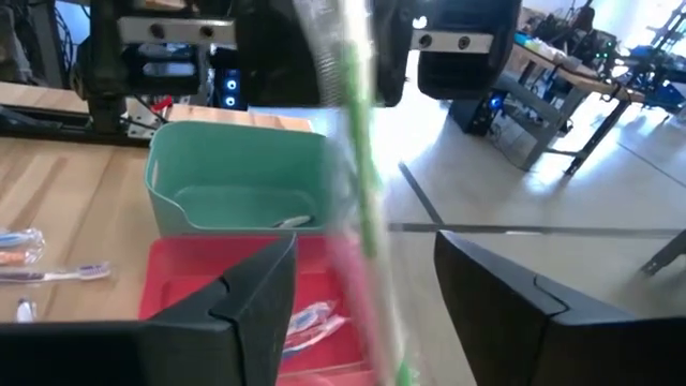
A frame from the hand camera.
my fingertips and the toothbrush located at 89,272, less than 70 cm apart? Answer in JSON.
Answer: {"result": true}
